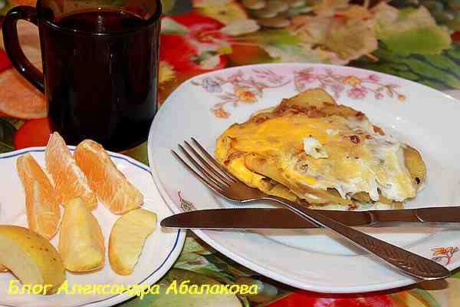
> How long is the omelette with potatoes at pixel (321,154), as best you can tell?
14 centimeters.
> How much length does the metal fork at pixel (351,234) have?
18 centimeters.
